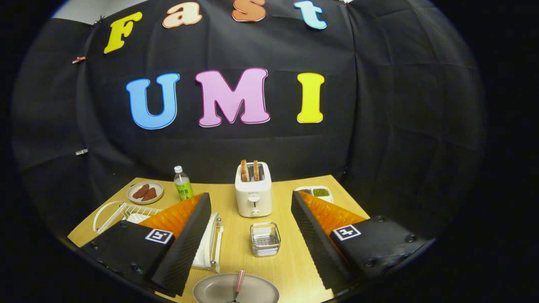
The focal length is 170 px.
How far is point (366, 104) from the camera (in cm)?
78.5
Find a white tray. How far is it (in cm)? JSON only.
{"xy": [315, 191], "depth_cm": 62.8}
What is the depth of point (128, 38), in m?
0.63
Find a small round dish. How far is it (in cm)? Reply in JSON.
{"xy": [145, 192], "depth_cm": 63.9}
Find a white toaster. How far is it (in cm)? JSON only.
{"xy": [253, 190], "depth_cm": 49.2}
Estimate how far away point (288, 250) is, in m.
0.35
